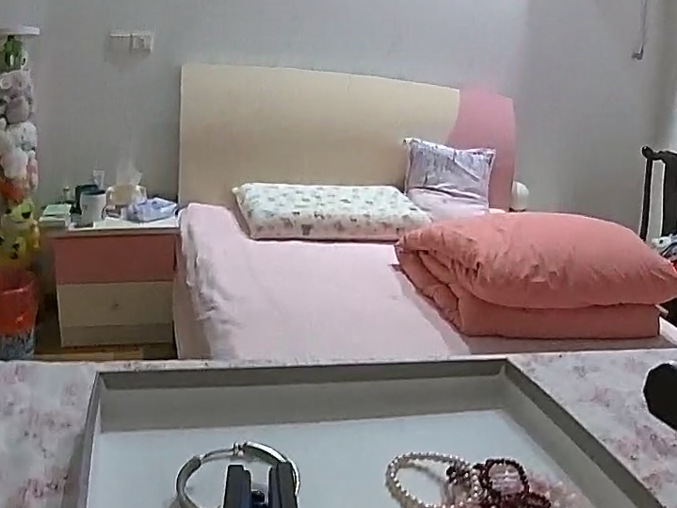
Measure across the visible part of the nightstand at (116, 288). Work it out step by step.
Physical size ≈ 47.4 cm
Opposite edges: (114, 218), (119, 345)
Apparent size = √((119 - 114)² + (345 - 218)²) = 127 px
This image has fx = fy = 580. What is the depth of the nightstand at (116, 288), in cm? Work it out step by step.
Distance = focal length × physical size / apparent size = 580 × 47.4 / 127 = 216.5 cm
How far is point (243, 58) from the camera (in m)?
2.137
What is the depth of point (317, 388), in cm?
43.0
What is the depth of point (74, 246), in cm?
197.9
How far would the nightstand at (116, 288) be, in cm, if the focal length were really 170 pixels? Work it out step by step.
Distance = focal length × physical size / apparent size = 170 × 47.4 / 127 = 63.4 cm
